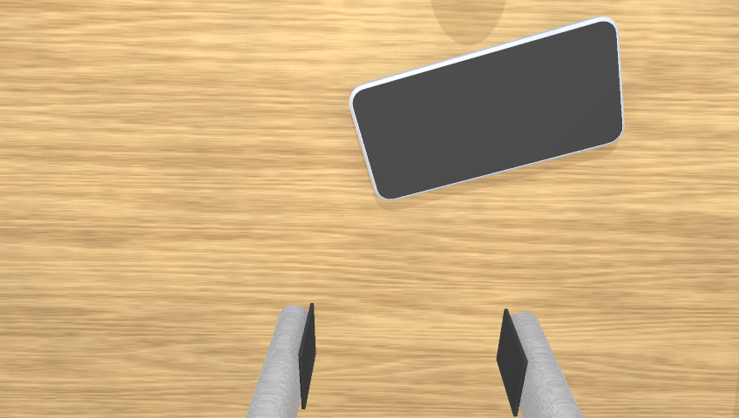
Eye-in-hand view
[request] Distance the end effector must still advance to draw even with the phone at pixel <491, 110>?
1: 206mm 2: 122mm 3: 43mm 4: 73mm
[reply] 2
[request] To center the gripper on the phone at pixel <491, 110>, go left or right?
1: right 2: left
[reply] 1
[request] Check whether point <641, 256> lies right of the TCP.
1: No 2: Yes
[reply] 2
